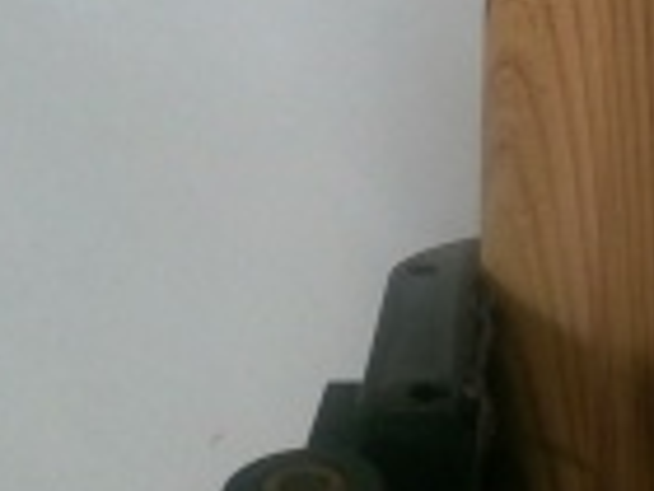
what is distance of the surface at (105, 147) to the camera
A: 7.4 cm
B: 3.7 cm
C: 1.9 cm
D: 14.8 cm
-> D: 14.8 cm
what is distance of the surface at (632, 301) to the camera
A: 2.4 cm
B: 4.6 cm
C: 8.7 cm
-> C: 8.7 cm
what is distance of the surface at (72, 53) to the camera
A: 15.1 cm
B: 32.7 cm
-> A: 15.1 cm
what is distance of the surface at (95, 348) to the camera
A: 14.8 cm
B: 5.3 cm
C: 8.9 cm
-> A: 14.8 cm
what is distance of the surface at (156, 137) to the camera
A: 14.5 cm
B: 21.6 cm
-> A: 14.5 cm
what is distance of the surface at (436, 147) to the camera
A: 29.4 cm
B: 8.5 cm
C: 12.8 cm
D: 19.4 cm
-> C: 12.8 cm
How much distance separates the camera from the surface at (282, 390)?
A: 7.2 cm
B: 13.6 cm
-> B: 13.6 cm
